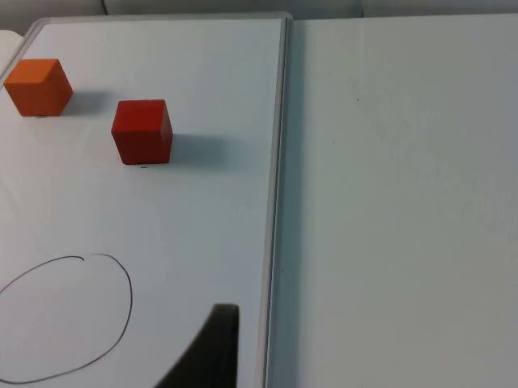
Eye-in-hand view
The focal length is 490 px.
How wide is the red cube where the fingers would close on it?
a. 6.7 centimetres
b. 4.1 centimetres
a.
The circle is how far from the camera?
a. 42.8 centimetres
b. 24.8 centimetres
a.
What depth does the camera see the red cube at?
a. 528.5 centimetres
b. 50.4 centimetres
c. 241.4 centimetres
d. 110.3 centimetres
b.
